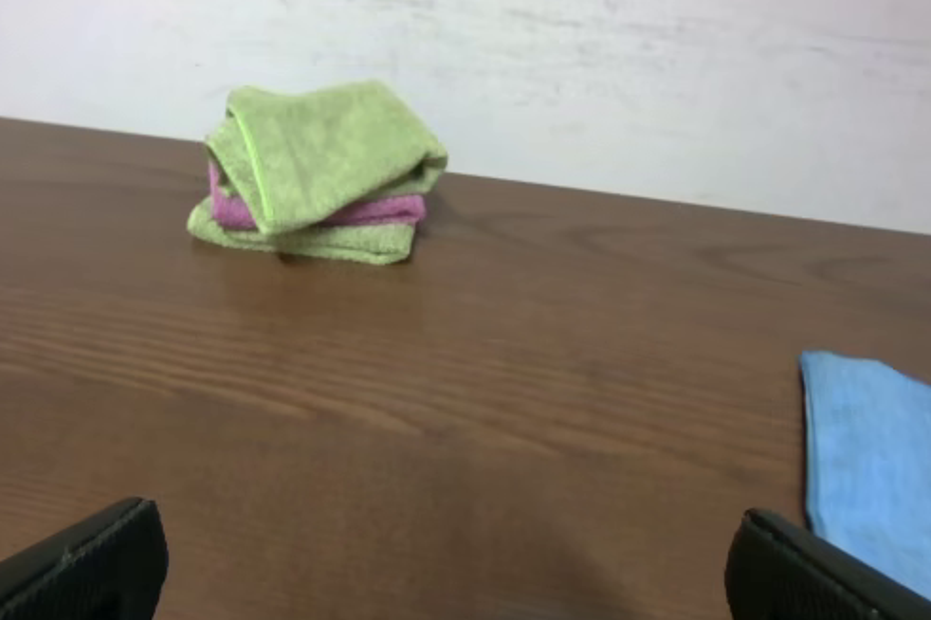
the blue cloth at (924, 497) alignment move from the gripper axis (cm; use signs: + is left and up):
(-25, -15)
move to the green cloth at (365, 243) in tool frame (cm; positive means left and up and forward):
(+6, -8, +37)
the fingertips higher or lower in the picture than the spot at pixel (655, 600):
higher
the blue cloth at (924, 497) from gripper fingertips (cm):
34
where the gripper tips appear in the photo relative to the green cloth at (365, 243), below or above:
below
